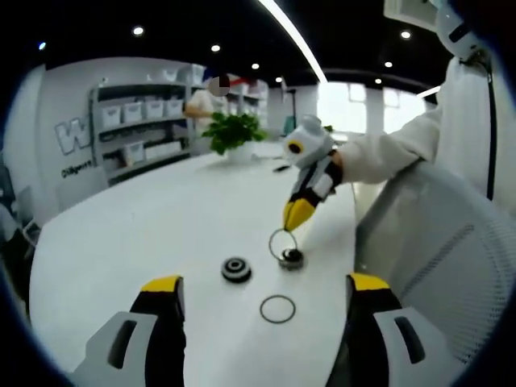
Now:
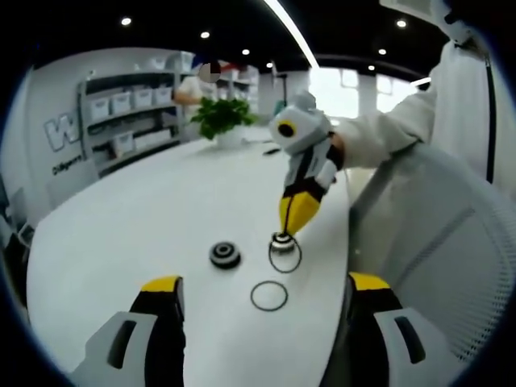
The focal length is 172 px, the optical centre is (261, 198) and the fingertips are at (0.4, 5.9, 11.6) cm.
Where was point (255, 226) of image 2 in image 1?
[265, 242]
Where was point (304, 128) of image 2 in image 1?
[309, 147]
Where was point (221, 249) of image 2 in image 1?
[233, 264]
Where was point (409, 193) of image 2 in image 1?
[414, 210]
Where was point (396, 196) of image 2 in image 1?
[401, 213]
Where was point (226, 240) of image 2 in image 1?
[237, 256]
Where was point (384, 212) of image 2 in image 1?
[389, 229]
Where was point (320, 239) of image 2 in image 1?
[327, 255]
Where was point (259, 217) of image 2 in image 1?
[268, 233]
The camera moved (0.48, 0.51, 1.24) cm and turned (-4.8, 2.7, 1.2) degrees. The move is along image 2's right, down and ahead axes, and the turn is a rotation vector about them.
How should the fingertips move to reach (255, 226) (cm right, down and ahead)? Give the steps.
Match in image 1: (265, 242)
Lens distortion: small
Without the rotation = (265, 242) rotated by (4.8, -2.7, -1.2) degrees = (258, 227)
Shift in x = 258 − 255 = 3 px, too small to triangulate
Depth by eye ≈ 30.5 cm
Right of the camera = (x − centre x) × depth / focal length = (255 − 261) × 30.5 / 172 = -1.1 cm
Down from the camera = (y − centre y) × depth / focal length = (226 − 198) × 30.5 / 172 = 5.0 cm
From the fingertips = (right, down, depth) − fingertips = (-1.1, 5.0, 30.5) − (0.4, 5.9, 11.6) = (-1.5, -0.9, 18.9) cm
Would closing now pinch that exact spot? no
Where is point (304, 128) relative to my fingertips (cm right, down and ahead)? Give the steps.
Match in image 1: (309, 147)
Lens distortion: small
Without the rotation = (309, 147) rotated by (4.8, -2.7, -1.2) degrees = (300, 131)
Shift in x = 300 − 304 = -4 px, too small to triangulate
Depth by eye ≈ 20.8 cm
Right of the camera ≈ 5.6 cm
Down from the camera ≈ -9.2 cm
From the fingertips = (right, down, depth) − fingertips = (5.6, -9.2, 20.8) − (0.4, 5.9, 11.6) = (5.2, -15.1, 9.2) cm
Would closing now pinch that exact spot? no
